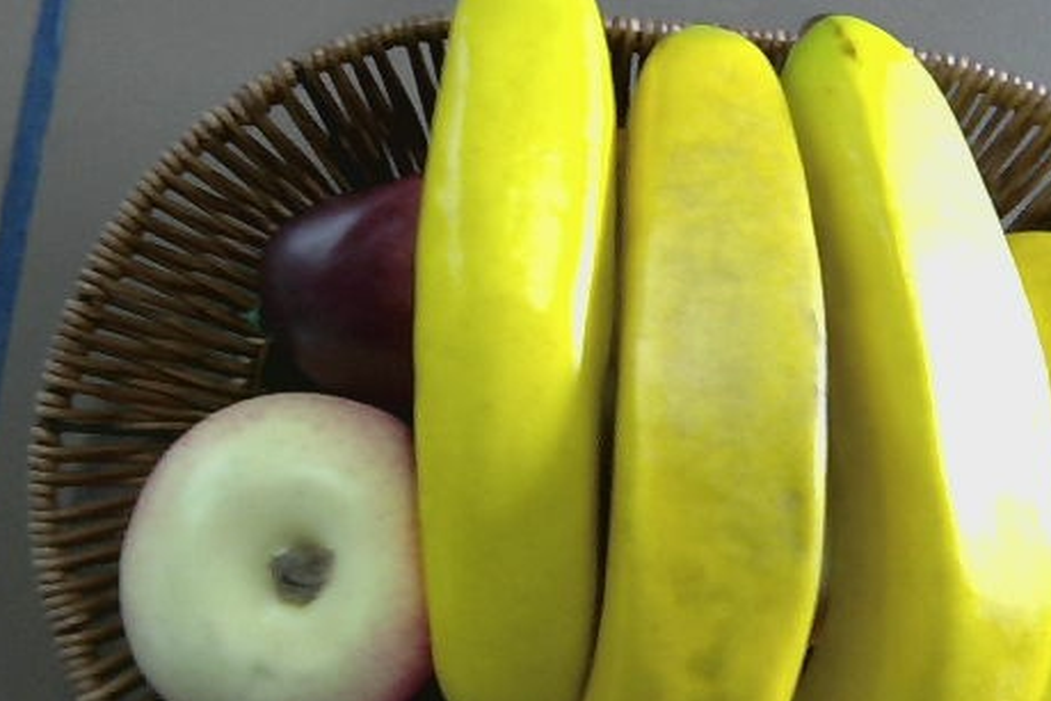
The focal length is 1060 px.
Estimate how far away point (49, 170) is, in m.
0.322
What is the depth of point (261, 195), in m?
0.288
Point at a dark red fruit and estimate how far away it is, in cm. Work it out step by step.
Location: (339, 261)
Endpoints: (334, 391), (341, 197)
Size in pixels = √((341 − 334)² + (391 − 197)²) = 194 px
True size ≈ 4.7 cm
Distance = focal length × true size / size in pixels = 1060 × 4.7 / 194 = 25.7 cm
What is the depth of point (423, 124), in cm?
28.9
